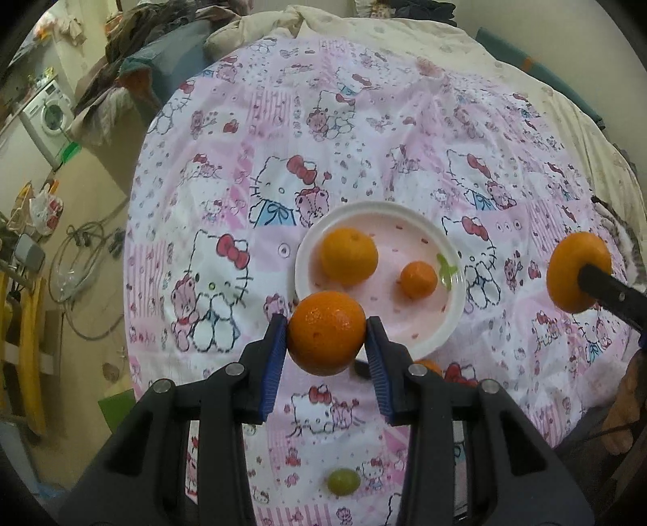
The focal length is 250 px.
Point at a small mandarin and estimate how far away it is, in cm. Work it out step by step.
Pixel: (418, 279)
Endpoints: (409, 262), (425, 298)
Size in pixels = sqrt((425 - 409)^2 + (298 - 262)^2) = 39 px
Real size: about 4.4 cm
Depth = focal length * real size / size in pixels = 250 * 4.4 / 39 = 28.2 cm
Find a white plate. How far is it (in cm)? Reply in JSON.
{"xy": [452, 319], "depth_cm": 24.4}
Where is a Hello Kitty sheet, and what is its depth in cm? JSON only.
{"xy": [242, 170], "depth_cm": 33.3}
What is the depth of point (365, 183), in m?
0.332
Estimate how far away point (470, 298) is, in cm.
27.0
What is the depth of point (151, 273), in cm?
27.7
